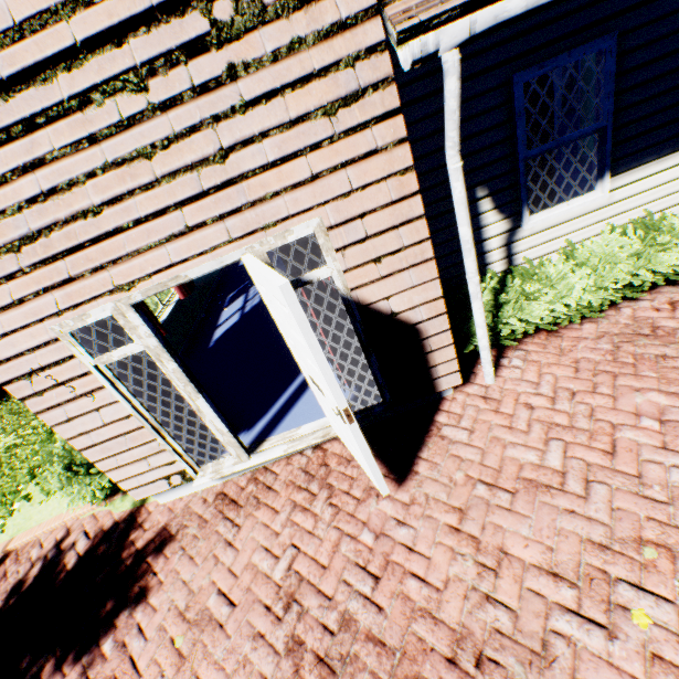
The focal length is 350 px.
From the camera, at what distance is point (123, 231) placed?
108 inches

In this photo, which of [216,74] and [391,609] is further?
[391,609]

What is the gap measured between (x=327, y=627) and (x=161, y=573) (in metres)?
2.06

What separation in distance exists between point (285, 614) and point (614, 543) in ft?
8.49

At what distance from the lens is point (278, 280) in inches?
83.8

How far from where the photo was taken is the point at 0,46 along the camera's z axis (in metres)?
2.16

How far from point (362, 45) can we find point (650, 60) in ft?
11.0

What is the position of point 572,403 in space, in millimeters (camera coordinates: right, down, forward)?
(2307, 636, 3473)

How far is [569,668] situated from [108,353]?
4132 millimetres

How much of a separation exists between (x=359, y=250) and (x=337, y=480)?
2.41 m

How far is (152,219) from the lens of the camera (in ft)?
8.98

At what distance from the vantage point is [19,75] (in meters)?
2.23

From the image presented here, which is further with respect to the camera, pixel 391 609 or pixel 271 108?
pixel 391 609

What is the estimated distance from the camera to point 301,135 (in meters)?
2.57

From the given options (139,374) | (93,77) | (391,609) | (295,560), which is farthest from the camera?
(139,374)

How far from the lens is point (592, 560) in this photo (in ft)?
8.03

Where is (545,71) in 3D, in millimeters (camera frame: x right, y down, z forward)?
(2031, -2638, 3500)

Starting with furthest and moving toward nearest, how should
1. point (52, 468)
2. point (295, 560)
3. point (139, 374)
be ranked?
point (52, 468) > point (139, 374) > point (295, 560)

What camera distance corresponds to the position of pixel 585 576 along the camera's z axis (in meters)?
2.39

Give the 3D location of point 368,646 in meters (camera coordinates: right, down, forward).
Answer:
(0.21, 2.23, 2.53)

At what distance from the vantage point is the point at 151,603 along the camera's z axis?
3486 millimetres

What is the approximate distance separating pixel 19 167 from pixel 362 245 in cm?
250

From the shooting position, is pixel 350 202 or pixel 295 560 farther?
pixel 295 560
